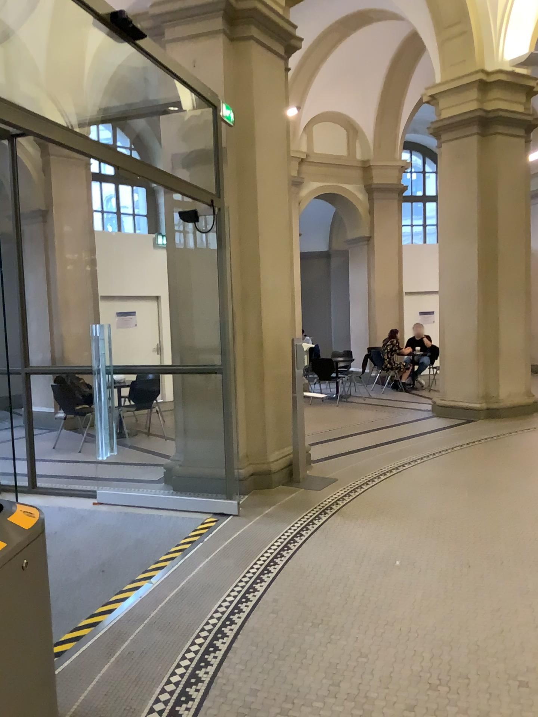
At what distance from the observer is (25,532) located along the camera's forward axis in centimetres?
164

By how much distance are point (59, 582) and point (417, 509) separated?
8.55 feet

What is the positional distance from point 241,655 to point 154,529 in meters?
1.78

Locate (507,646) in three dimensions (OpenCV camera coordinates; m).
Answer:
(1.08, 1.33, 2.72)

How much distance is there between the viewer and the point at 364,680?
2523mm

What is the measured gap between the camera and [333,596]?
3.25 metres

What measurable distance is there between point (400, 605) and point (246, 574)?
93 centimetres

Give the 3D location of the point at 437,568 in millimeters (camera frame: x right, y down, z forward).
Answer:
(995, 1265, 3551)

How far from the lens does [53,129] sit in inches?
111

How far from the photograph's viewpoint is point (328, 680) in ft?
8.32

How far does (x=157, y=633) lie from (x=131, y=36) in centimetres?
329

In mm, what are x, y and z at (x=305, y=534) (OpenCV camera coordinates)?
(247, 1249, 4164)

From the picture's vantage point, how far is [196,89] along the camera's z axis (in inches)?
176

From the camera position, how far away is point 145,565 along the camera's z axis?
3748 millimetres

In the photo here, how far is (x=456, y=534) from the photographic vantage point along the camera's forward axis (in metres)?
4.05

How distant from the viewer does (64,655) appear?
2.76 metres
